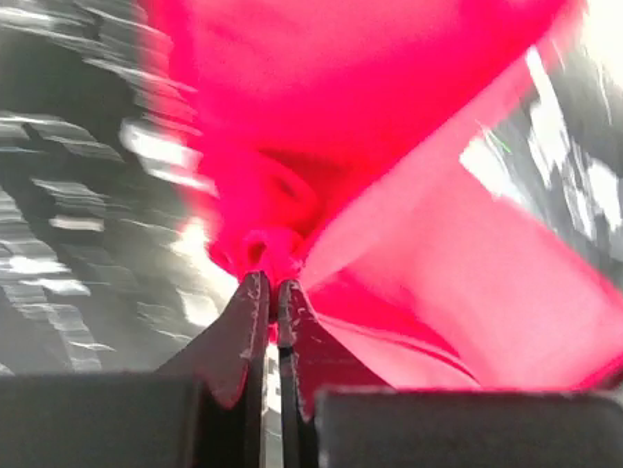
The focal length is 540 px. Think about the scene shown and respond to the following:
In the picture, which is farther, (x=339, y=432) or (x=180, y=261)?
(x=180, y=261)

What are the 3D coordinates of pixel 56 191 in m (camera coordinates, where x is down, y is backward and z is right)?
(-0.020, -0.246, -0.120)

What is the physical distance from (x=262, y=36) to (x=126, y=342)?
159mm

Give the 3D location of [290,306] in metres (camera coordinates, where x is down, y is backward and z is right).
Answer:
(0.016, -0.118, -0.005)

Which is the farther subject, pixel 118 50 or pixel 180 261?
pixel 180 261

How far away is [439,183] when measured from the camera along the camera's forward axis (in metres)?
0.24

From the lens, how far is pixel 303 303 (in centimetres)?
12.1

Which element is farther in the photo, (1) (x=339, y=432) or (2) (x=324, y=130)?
(2) (x=324, y=130)

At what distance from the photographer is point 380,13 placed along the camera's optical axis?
22.3 cm

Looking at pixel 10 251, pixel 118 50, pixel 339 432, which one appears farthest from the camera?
pixel 10 251

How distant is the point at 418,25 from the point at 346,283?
117 mm

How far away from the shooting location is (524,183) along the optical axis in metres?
0.24

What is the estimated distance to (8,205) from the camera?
0.25 meters

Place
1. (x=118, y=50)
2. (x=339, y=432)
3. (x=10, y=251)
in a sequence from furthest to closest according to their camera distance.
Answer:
(x=10, y=251) > (x=118, y=50) > (x=339, y=432)

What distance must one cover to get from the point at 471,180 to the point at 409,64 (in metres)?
0.06

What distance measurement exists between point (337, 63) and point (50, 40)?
0.13 m

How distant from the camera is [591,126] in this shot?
235mm

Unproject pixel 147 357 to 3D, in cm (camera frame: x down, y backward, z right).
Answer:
(6.2, -26.6, -8.2)

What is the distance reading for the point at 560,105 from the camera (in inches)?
9.19

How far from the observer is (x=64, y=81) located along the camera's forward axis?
0.765 feet

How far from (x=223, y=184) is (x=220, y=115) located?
31mm

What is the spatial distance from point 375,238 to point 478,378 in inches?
3.50

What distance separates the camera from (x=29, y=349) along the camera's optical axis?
266mm
